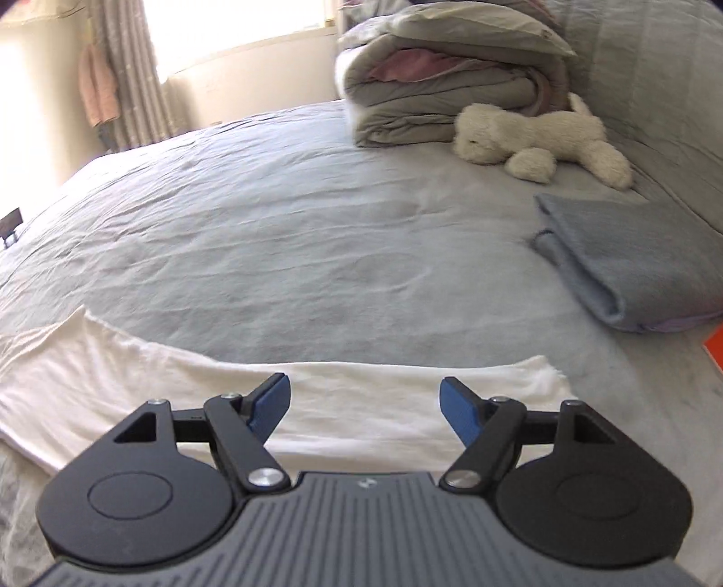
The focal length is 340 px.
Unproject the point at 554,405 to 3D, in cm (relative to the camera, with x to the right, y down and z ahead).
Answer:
(12.4, 6.9, 18.6)

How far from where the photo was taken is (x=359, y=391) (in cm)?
21.4

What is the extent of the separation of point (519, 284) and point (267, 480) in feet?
0.949

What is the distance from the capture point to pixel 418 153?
23.00 inches

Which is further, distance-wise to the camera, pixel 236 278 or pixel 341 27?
pixel 341 27

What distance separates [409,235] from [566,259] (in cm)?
17.5

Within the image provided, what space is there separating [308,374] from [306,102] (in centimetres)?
247.7

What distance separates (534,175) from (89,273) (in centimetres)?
71.3

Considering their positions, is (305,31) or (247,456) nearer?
(247,456)

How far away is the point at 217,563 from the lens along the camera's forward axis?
1.34 inches

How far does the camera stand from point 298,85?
2.063 m

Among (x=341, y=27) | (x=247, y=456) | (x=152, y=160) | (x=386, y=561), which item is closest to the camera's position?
(x=386, y=561)

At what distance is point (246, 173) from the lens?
0.616 meters

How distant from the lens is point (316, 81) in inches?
80.89

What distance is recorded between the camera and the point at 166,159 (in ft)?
3.094

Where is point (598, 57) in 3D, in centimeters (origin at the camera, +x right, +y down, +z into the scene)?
(51.3, -53.0, 44.8)

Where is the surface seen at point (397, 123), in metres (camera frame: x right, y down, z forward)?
(0.069, -0.370, 0.635)

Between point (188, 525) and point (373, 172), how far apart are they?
1.791ft

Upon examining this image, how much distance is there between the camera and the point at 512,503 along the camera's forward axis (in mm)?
47

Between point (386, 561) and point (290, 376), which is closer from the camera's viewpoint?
point (386, 561)

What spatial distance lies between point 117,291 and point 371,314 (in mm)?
336

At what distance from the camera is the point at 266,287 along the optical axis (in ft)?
1.071

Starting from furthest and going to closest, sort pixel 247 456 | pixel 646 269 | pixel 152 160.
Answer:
pixel 152 160 > pixel 646 269 > pixel 247 456
